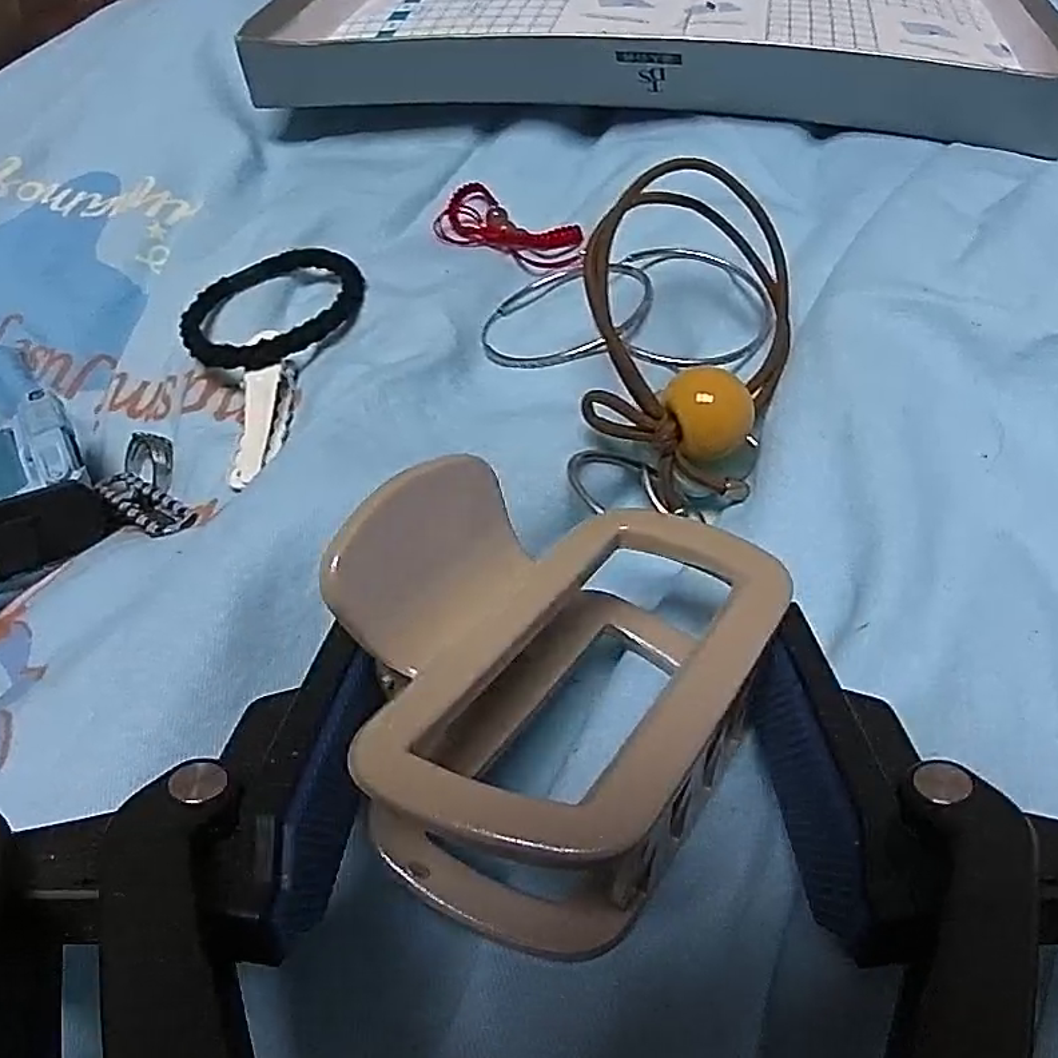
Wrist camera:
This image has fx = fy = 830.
- If the camera's view of one object were obstructed by the other after lining them up, which would be doing the obstructing, the yellow bead at (714, 409) or the beige clip?
(A) the yellow bead (B) the beige clip
- (B)
- If the arm must grab whichever item is horizontally nearer the left edge of the image, which does it take, the yellow bead at (714, 409) or the beige clip?
(A) the beige clip (B) the yellow bead
- (A)
- After the beige clip and the yellow bead at (714, 409) trade places, the beige clip ends up on which side of where it started in the image, left or right?
(A) right (B) left
- (A)
- Suppose a depth sensor read the beige clip as exactly as far away as the yellow bead at (714, 409), and the reading for the yellow bead at (714, 409) was accurate. Was the reading for the beige clip too high or too low?
(A) too high (B) too low
- (A)
